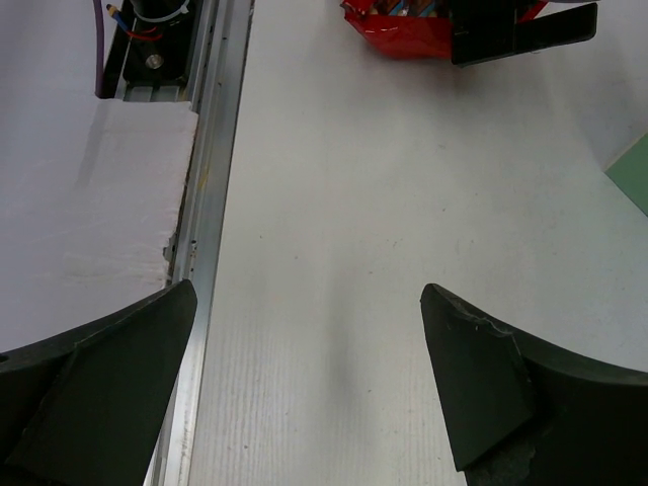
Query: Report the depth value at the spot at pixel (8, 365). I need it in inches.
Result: Roughly 2.8 inches.
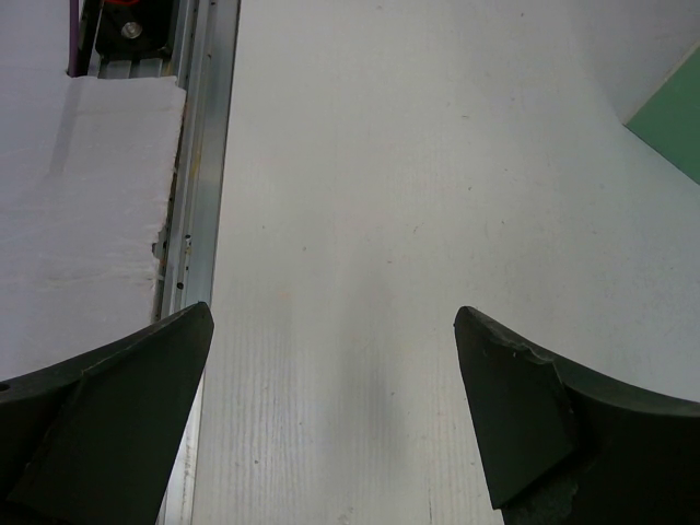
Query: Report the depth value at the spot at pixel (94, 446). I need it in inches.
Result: Roughly 3.3 inches.
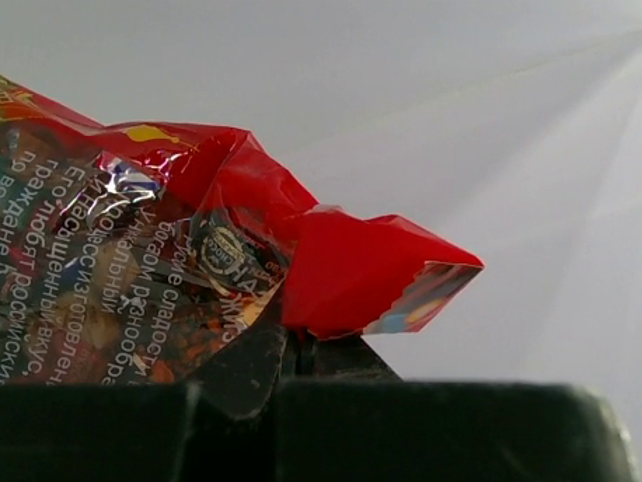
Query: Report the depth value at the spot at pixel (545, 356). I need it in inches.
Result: Roughly 31.9 inches.
